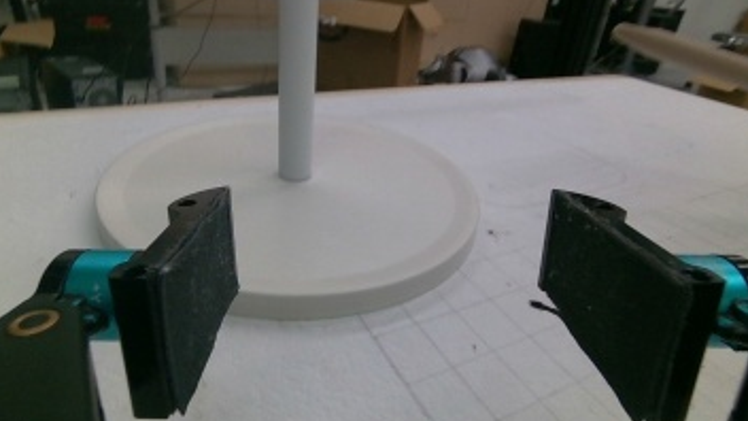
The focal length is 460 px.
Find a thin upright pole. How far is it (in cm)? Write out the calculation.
Pixel: (298, 58)
Endpoints: (279, 61), (315, 61)
Size in pixels = 315 - 279 = 36 px
True size ≈ 1.8 cm
Distance = focal length × true size / size in pixels = 460 × 1.8 / 36 = 23.0 cm
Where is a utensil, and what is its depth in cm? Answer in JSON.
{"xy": [712, 58], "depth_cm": 26.2}
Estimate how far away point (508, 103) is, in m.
0.48
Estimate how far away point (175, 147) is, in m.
0.29
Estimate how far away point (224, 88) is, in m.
2.62
